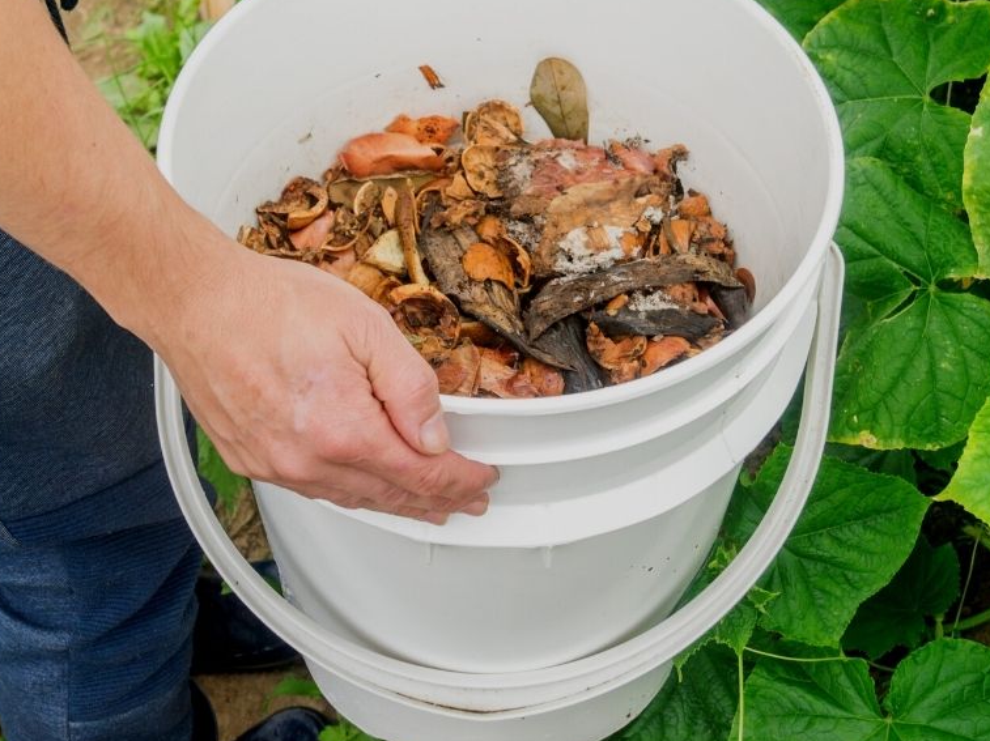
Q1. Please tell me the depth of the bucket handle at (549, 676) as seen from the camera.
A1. 953 millimetres.

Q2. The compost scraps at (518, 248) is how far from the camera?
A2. 1004 millimetres.

